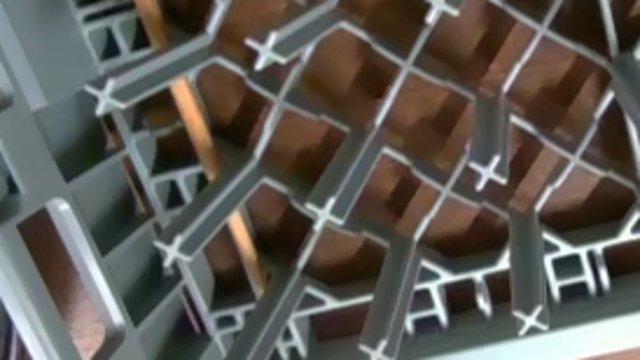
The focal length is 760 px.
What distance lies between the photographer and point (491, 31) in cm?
30.9

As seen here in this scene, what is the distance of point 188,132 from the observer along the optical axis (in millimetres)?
339

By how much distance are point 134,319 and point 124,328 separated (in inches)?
0.52

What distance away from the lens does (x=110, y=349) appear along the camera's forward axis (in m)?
0.321

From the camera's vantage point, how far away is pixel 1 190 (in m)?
0.291

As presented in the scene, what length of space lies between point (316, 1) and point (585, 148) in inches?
4.93

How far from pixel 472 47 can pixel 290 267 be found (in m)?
0.129

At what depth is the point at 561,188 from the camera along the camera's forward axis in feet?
1.063

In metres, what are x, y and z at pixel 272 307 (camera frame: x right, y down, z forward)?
(-0.018, 0.053, 0.327)

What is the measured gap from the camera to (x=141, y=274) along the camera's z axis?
355 mm

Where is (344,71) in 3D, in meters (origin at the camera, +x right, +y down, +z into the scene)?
(0.012, -0.047, 0.330)

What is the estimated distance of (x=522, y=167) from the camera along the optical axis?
1.078ft

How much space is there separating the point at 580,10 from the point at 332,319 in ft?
0.603

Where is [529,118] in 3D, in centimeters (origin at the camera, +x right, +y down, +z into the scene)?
(9.0, -2.7, 31.7)

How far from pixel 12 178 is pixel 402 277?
14.5 cm

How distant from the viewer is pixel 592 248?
32.0cm

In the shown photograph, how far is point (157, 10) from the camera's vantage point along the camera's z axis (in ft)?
1.068

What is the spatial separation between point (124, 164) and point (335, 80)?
0.102 metres
